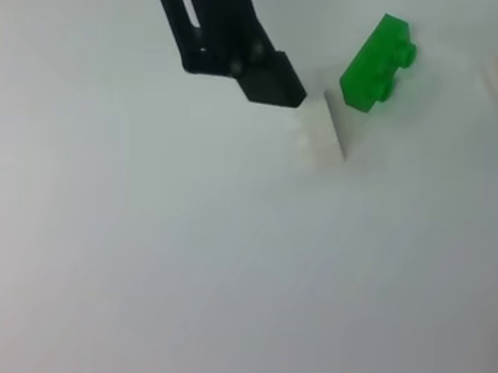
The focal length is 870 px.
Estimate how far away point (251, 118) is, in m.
0.312
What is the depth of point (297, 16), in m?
0.332
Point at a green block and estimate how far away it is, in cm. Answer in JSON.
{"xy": [367, 84], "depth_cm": 29.5}
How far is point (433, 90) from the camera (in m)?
0.302
